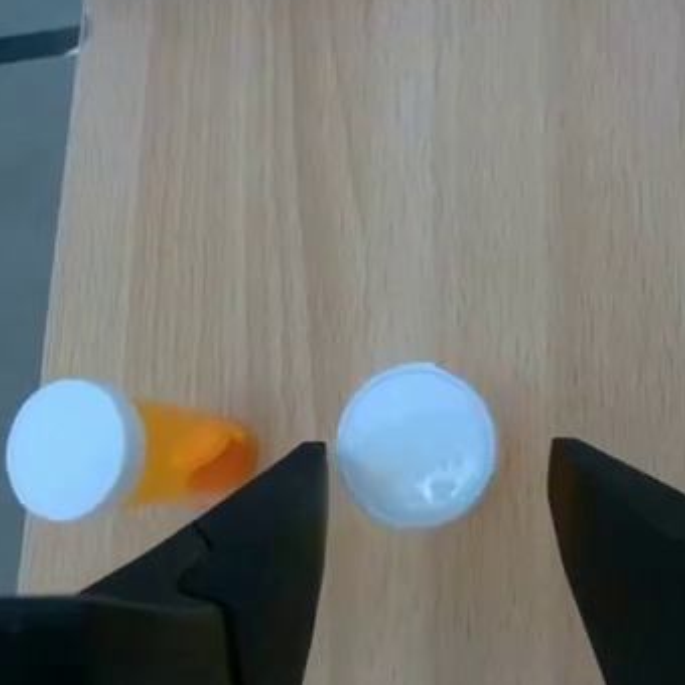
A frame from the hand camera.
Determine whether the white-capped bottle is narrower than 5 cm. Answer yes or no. Yes.
